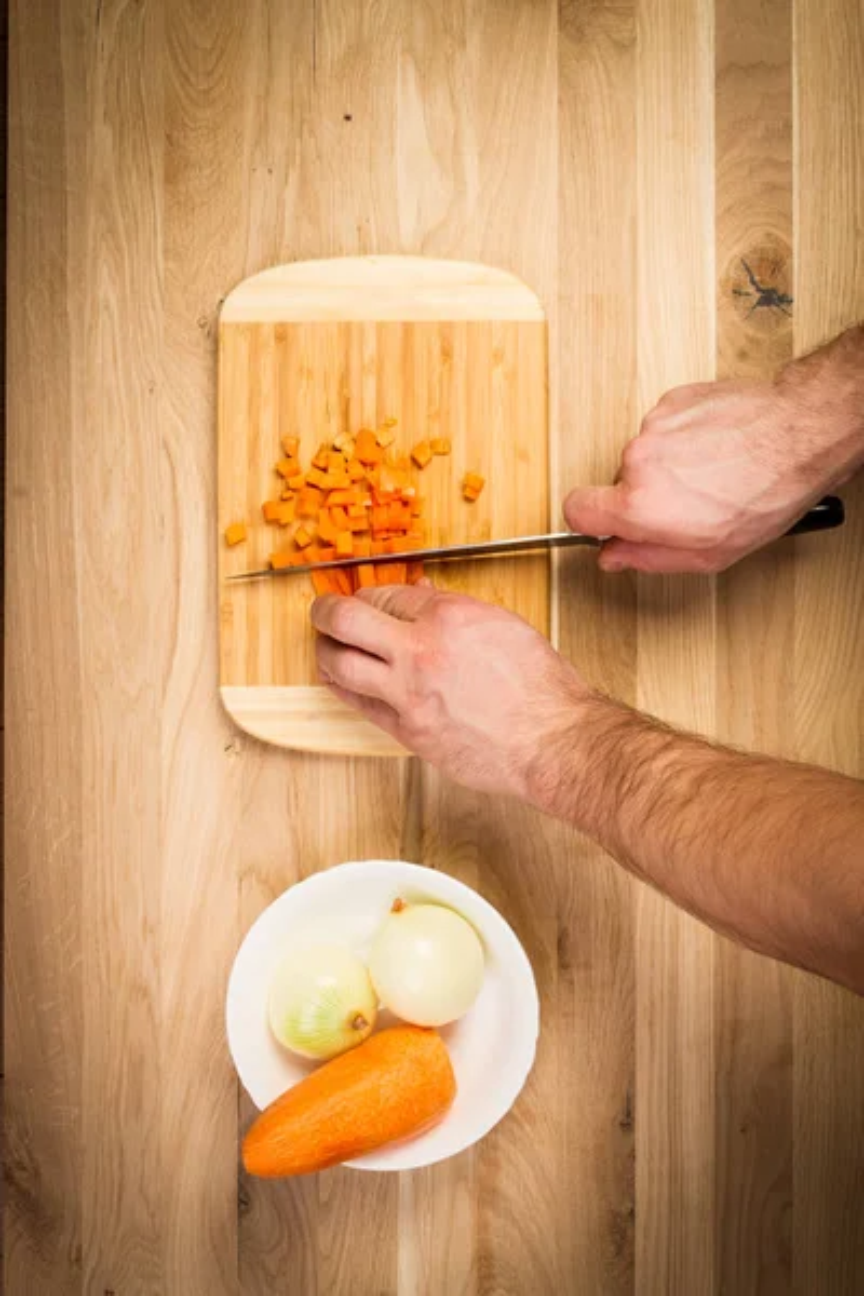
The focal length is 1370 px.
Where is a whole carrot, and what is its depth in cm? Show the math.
Position in the image: (355, 1104)
Endpoints: (245, 1163), (448, 1055)
Span in pixels = √((448 − 245)² + (1163 − 1055)²) = 230 px
Actual span ≈ 12.2 cm
Distance = focal length × actual span ÷ span in pixels = 1370 × 12.2 ÷ 230 = 72.7 cm
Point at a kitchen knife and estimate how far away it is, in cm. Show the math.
Position in the image: (530, 543)
Endpoints: (227, 577), (841, 513)
Span in pixels = √((841 − 227)² + (577 − 513)²) = 617 px
Actual span ≈ 34.8 cm
Distance = focal length × actual span ÷ span in pixels = 1370 × 34.8 ÷ 617 = 77.3 cm
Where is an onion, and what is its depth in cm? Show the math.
Position in the image: (426, 964)
Endpoints: (411, 906), (443, 1024)
Span in pixels = √((443 − 411)² + (1024 − 906)²) = 122 px
Actual span ≈ 6.7 cm
Distance = focal length × actual span ÷ span in pixels = 1370 × 6.7 ÷ 122 = 75.2 cm
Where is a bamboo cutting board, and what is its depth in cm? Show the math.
Position in the image: (357, 383)
Endpoints: (271, 741), (439, 262)
Span in pixels = √((439 − 271)² + (741 − 262)²) = 508 px
Actual span ≈ 29.5 cm
Distance = focal length × actual span ÷ span in pixels = 1370 × 29.5 ÷ 508 = 79.6 cm
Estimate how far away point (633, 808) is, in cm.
68.4
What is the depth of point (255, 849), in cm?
83.2
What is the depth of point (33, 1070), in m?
0.837
